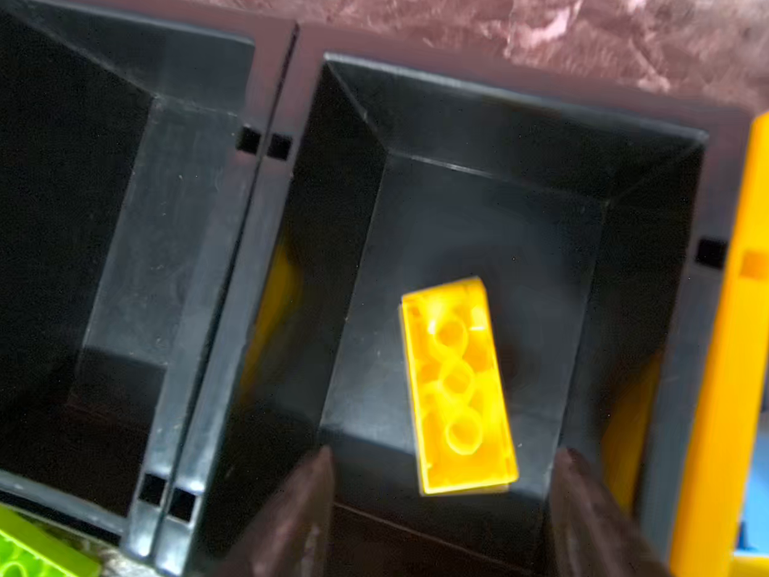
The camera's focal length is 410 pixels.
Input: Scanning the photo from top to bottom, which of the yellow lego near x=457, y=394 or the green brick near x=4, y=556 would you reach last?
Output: the green brick
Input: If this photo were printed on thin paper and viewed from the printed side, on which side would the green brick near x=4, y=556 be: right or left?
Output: left
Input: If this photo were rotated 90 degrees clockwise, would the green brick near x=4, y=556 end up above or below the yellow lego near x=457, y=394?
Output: above
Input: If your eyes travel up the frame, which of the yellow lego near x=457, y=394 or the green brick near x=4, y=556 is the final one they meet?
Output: the yellow lego
